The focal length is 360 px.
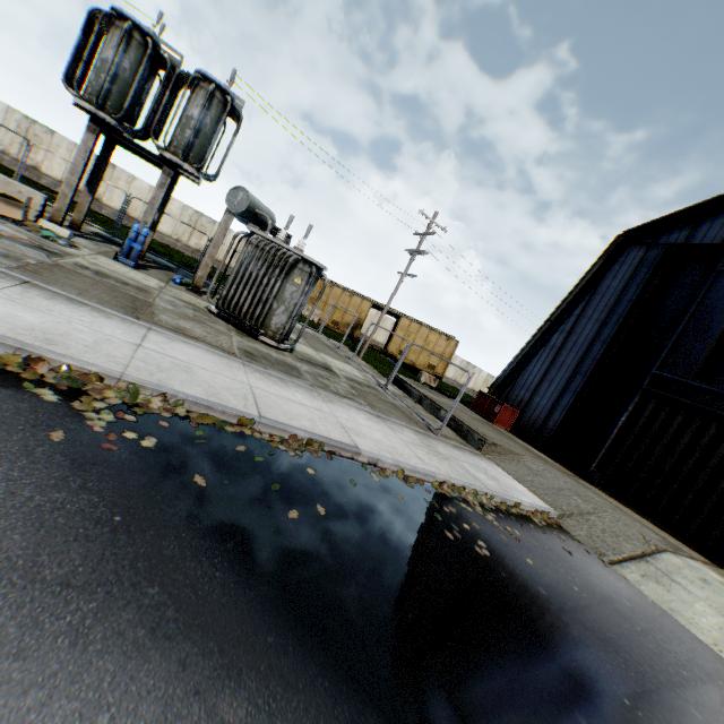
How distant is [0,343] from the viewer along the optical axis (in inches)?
157

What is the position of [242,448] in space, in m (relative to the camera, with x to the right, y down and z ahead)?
(-1.58, 1.14, 4.79)

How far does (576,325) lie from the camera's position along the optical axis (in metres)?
17.8

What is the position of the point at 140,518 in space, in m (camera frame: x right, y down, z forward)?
(-1.78, 1.26, 2.92)

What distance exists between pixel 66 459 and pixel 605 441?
17.8m

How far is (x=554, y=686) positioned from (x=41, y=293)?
28.0 feet

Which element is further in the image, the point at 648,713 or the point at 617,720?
the point at 648,713

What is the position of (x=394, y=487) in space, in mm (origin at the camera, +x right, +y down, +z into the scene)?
(547, 2120, 6141)

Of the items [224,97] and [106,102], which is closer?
[106,102]

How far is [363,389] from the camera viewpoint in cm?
1219

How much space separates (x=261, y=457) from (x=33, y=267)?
617cm

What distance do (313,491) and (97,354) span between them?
338 cm

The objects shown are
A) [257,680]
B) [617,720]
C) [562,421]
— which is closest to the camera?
[257,680]

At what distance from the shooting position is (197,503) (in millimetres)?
3398

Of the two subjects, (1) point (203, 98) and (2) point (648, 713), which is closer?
(2) point (648, 713)

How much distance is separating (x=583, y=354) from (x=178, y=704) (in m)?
18.9

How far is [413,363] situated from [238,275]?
20121 millimetres

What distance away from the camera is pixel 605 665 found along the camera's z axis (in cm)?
425

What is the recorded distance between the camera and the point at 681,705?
4266mm

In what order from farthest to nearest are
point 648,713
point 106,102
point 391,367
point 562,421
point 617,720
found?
point 391,367, point 562,421, point 106,102, point 648,713, point 617,720

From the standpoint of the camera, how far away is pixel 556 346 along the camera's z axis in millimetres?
18234

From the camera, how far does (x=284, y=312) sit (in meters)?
11.0

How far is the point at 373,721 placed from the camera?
2.33 m
